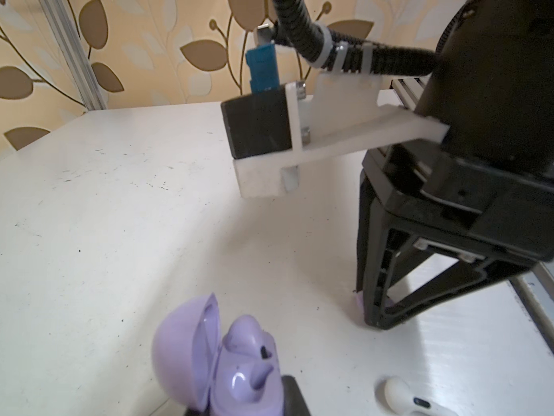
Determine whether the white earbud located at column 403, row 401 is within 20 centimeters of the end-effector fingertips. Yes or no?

yes

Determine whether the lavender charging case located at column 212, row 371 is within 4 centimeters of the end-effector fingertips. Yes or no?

yes

